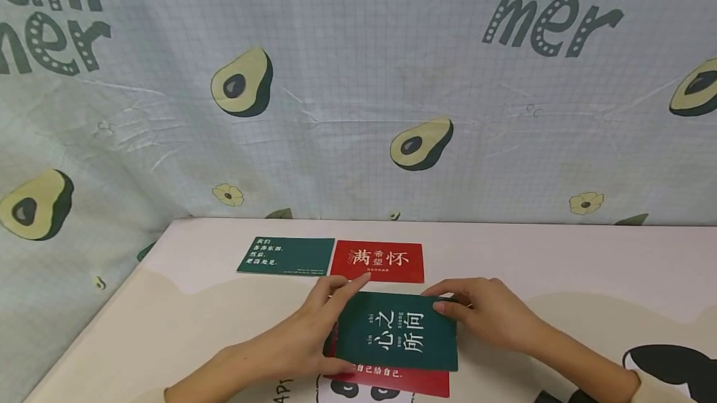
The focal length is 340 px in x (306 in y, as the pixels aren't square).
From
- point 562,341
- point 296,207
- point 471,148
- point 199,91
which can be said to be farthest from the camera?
point 296,207

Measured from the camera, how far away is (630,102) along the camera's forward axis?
47.7cm

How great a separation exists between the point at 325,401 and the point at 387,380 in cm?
7.3

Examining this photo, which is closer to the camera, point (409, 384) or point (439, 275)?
point (409, 384)

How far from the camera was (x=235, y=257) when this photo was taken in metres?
0.549

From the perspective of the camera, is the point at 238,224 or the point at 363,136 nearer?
the point at 363,136

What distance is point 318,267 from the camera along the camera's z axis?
0.527 m

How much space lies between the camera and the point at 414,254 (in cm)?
54.7

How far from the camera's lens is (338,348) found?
0.401m

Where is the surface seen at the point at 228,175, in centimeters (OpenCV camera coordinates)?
(-21.8, -4.8, 58.0)

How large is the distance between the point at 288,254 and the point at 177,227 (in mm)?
228

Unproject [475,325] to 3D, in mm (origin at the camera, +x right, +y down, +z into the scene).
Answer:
(123, 145, 355)

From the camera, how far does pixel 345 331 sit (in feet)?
1.336

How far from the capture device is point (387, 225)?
0.616 m

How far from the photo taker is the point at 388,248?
563mm

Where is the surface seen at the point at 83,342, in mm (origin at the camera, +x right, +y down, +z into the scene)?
(-347, 197, 419)

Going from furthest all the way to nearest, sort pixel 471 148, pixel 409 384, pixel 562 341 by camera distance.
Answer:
pixel 471 148, pixel 409 384, pixel 562 341

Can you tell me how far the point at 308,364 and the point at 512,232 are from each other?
44.9 centimetres

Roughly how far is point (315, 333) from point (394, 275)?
197 millimetres

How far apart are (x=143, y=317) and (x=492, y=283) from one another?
449 millimetres

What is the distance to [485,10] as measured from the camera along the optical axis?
424mm

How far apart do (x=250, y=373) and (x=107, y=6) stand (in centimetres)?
48.4

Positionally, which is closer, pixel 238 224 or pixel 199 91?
pixel 199 91
